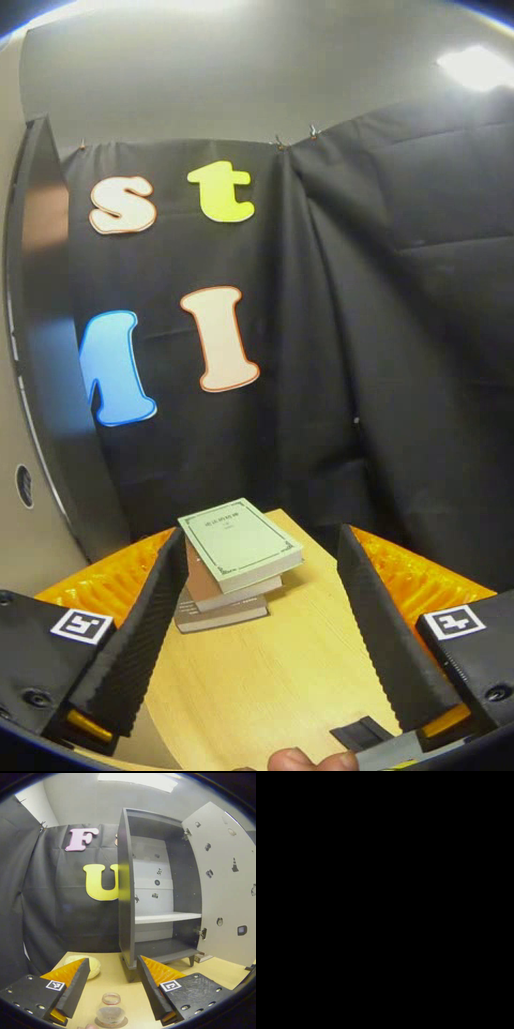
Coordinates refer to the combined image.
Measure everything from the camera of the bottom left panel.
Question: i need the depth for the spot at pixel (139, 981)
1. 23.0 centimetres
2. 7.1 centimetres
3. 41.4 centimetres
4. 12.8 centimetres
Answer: 3.

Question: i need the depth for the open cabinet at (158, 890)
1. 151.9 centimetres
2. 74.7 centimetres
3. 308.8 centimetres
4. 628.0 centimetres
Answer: 2.

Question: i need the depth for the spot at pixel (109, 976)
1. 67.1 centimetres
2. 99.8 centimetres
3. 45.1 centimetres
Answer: 3.

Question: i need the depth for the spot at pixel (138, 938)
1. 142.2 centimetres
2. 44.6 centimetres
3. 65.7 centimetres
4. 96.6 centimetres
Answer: 3.

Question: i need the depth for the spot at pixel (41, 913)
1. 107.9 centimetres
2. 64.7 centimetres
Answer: 2.

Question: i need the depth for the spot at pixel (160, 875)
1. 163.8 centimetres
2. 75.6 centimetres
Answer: 2.

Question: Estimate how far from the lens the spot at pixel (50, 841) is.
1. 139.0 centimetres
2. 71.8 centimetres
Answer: 2.

